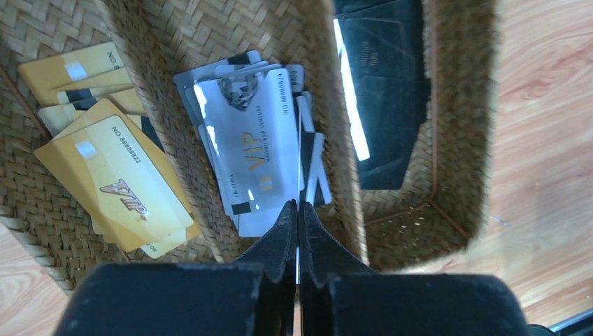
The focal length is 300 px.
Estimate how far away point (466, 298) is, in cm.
3.2
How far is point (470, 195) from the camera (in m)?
0.20
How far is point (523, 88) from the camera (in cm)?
23.3
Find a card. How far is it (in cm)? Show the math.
Location: (79, 155)
Edges: (72, 124), (171, 233)
Size in the image = √((171 − 72)² + (233 − 124)²) = 147 px
Physical size ≈ 8.9 cm
Depth = focal length × physical size / size in the image = 300 × 8.9 / 147 = 18.2 cm
